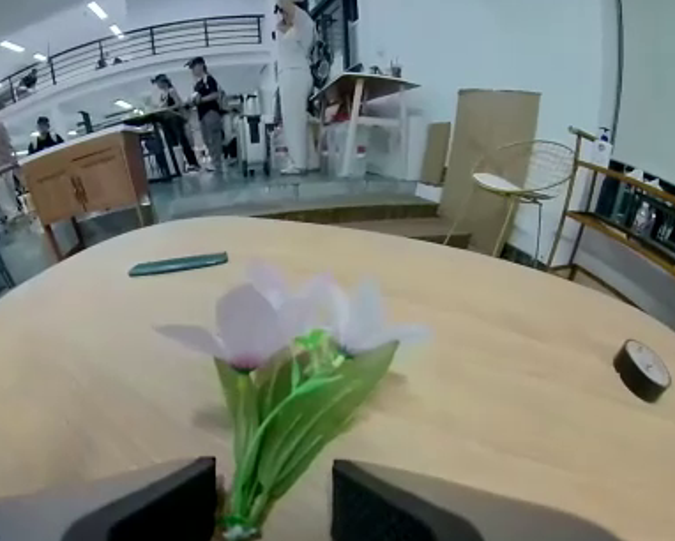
the spot at (313, 230) observed depth: 38.0 cm
the spot at (433, 352) camera distance: 17.0 cm
distance to the spot at (105, 149) minus distance to the spot at (470, 446): 86.8 cm
the spot at (186, 402)-the spot at (331, 237) closer to camera: The spot at (186, 402)
estimated 3D distance, the spot at (105, 149) to the spot at (48, 294): 124.9 cm
lens-to-spot at (48, 294) distance: 20.8 cm
distance from the spot at (331, 237) to the spot at (433, 352): 22.0 cm
